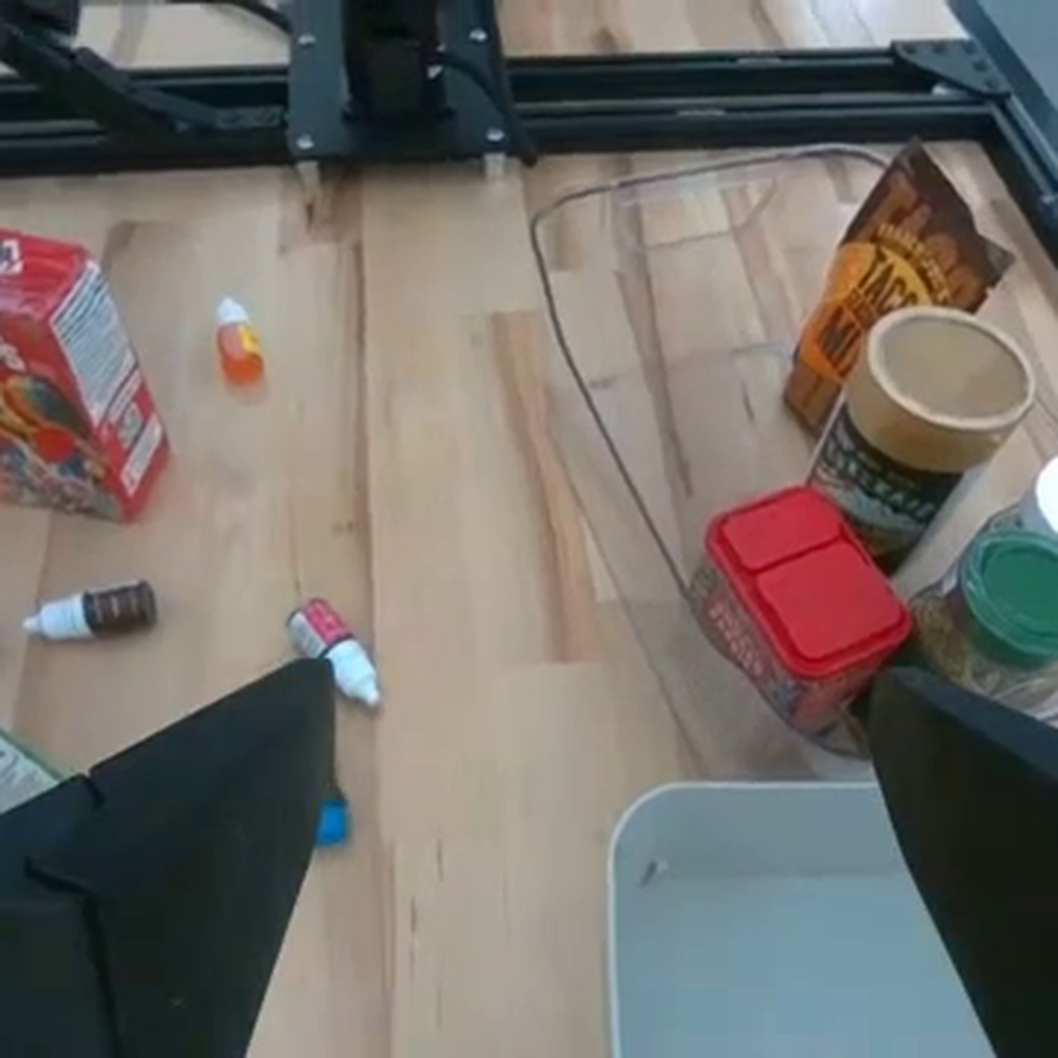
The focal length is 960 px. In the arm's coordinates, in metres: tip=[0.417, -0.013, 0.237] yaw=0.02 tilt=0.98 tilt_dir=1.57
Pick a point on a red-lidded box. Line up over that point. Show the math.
Red-lidded box: at (806, 615)
Where the gripper would land: (545, 1028)
Error right in the image ≈ 0.081 m
Error up in the image ≈ 0.107 m
Image right, in the arm's axes = (cos(yaw), sin(yaw)) = (cos(0.02), sin(0.02)) = (1.000, 0.020)
Image up, in the arm's axes = (-sin(yaw), cos(yaw)) = (-0.020, 1.000)
Move = error right × image right + error up × image up = 0.081 × (1.000, 0.020) + 0.107 × (-0.020, 1.000) = (0.079, 0.109) m
Goal = tip + move = (0.417, -0.013) + (0.079, 0.109) = (0.496, 0.096) m
Distance to move = √(0.079² + 0.109²) = 0.135 m
Lined up before the move (within 0.02 m)? 0.135 ≥ 0.02, so no
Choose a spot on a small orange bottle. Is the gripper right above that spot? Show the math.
Small orange bottle: at (236, 342)
Where the gripper would land: (545, 1028)
Error right in the image ≈ -0.147 m
Error up in the image ≈ 0.289 m
Image right, in the arm's axes = (cos(yaw), sin(yaw)) = (cos(0.02), sin(0.02)) = (1.000, 0.020)
Image up, in the arm's axes = (-sin(yaw), cos(yaw)) = (-0.020, 1.000)
Move = error right × image right + error up × image up = -0.147 × (1.000, 0.020) + 0.289 × (-0.020, 1.000) = (-0.153, 0.286) m
Goal = tip + move = (0.417, -0.013) + (-0.153, 0.286) = (0.264, 0.273) m
Distance to move = √((-0.153)² + 0.286²) = 0.324 m
Lined up (within 0.02 m)? 0.324 ≥ 0.02, so no
